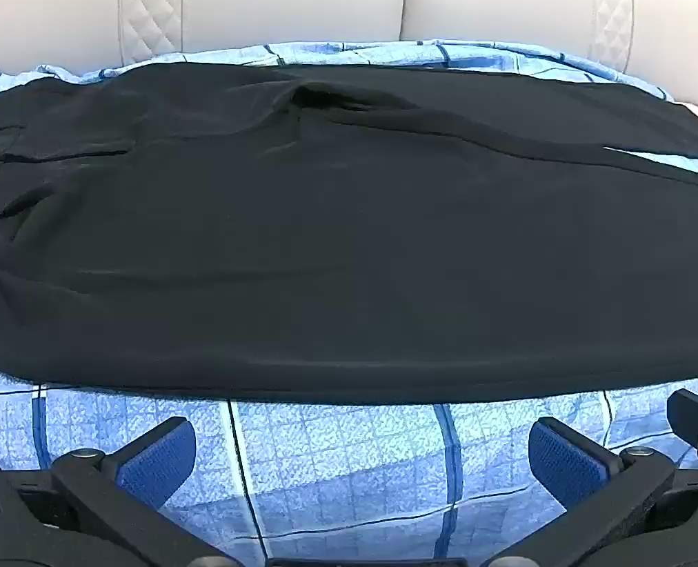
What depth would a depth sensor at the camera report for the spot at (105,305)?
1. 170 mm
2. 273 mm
2.

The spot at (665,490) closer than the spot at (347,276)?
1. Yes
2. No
1.

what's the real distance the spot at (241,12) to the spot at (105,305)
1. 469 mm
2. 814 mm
1.

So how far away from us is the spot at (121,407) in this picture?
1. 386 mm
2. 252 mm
2.

